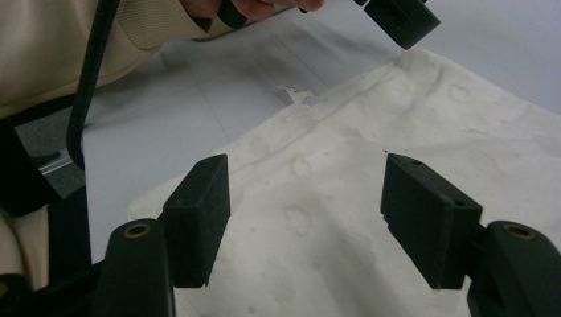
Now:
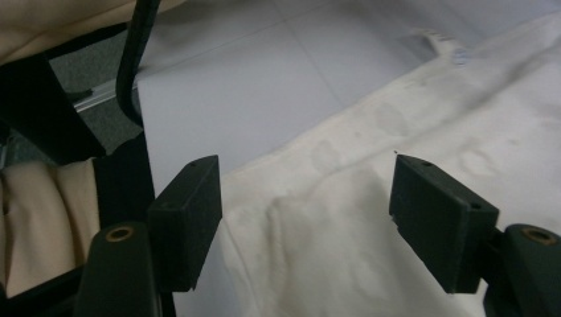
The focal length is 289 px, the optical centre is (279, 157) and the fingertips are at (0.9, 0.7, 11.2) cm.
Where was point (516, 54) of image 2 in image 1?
[343, 98]
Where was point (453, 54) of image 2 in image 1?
[303, 101]
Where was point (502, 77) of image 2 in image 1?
[329, 113]
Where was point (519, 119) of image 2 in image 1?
[333, 139]
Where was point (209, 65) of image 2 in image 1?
[140, 119]
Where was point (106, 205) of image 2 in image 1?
[57, 242]
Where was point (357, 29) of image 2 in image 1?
[247, 87]
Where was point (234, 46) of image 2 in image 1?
[160, 104]
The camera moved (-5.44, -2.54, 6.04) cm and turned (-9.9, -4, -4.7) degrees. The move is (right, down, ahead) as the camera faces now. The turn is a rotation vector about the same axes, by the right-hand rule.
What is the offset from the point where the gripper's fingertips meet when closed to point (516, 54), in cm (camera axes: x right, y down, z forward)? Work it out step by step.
In image 1: (343, 98)
Lens distortion: small
With the camera's turn undone = (343, 98) rotated by (9.9, 4, 4.7) degrees = (376, 49)
Disparity in x = 376 − 516 = -140 px
Pixels from centre = 376 − 279 = 97 px
Depth = (focal length × move right − pixels from centre × move ahead) ÷ disparity = (289 × (-5.44) − 97 × 6.04) ÷ (-140) = (-1572.16 − 585.88) ÷ (-140) = -2158.04 ÷ (-140) = 15.4 cm
Right of the camera ≈ 12.8 cm
Down from the camera ≈ -5.6 cm
From the fingertips = (right, down, depth) − fingertips = (12.8, -5.6, 15.4) − (0.9, 0.7, 11.2) = (11.9, -6.3, 4.2) cm
Would closing now pinch that exact spot? no
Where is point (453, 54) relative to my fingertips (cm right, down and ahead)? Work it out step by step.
In image 1: (303, 101)
Lens distortion: small
With the camera's turn undone = (303, 101) rotated by (9.9, 4, 4.7) degrees = (332, 49)
Disparity in x = 332 − 453 = -121 px
Pixels from centre = 332 − 279 = 53 px
Depth = (focal length × move right − pixels from centre × move ahead) ÷ disparity = (289 × (-5.44) − 53 × 6.04) ÷ (-121) = (-1572.16 − 320.12) ÷ (-121) = -1892.28 ÷ (-121) = 15.6 cm
Right of the camera = (x − centre x) × depth ÷ focal length = (453 − 279) × 15.6 ÷ 289 = 9.4 cm
Down from the camera = (y − centre y) × depth ÷ focal length = (54 − 157) × 15.6 ÷ 289 = -5.6 cm
From the fingertips = (right, down, depth) − fingertips = (9.4, -5.6, 15.6) − (0.9, 0.7, 11.2) = (8.5, -6.3, 4.4) cm
Would closing now pinch that exact spot? no
